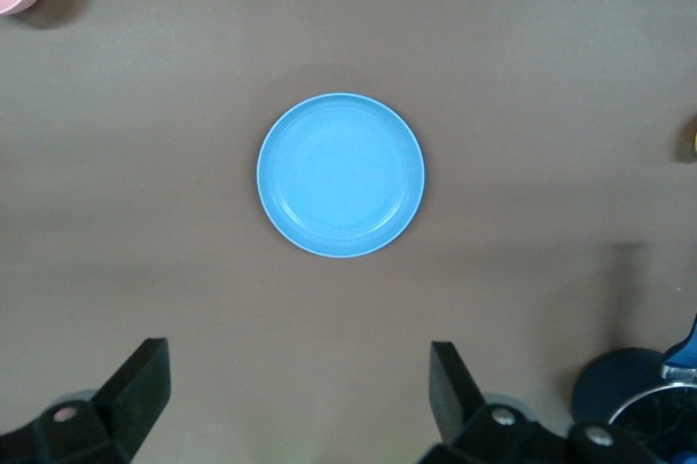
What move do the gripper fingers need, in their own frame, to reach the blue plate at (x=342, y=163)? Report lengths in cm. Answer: 2.5 cm to the right, 4.9 cm up and 38.1 cm forward
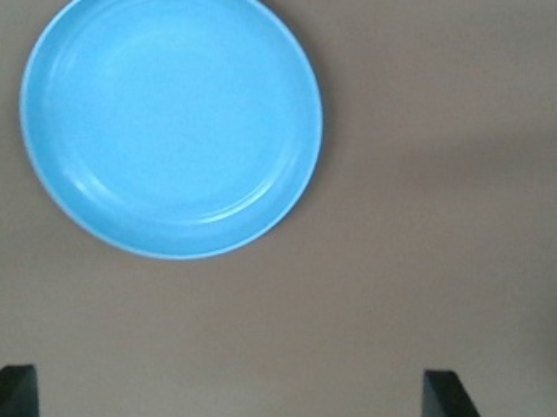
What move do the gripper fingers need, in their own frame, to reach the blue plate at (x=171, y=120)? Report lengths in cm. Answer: 6.0 cm to the left, 4.5 cm up and 29.0 cm forward
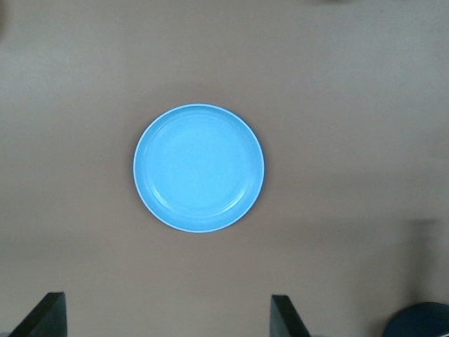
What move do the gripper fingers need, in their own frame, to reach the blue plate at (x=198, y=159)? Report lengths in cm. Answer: 2.1 cm to the right, 4.2 cm up and 38.3 cm forward
